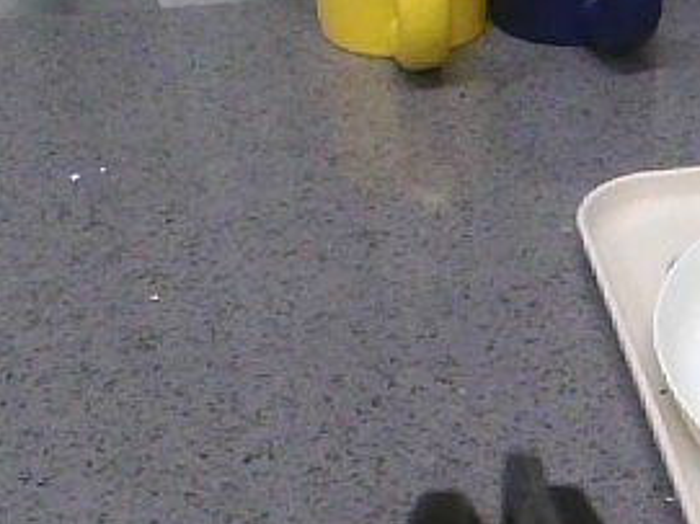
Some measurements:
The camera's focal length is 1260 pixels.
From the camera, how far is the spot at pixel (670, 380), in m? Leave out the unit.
0.376
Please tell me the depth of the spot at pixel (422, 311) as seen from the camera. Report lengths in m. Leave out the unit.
0.444
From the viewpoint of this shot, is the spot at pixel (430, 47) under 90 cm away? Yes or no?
yes
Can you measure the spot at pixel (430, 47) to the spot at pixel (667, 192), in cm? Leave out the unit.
14.6
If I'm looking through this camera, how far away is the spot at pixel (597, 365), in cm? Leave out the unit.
40.8
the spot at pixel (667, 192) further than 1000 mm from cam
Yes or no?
no
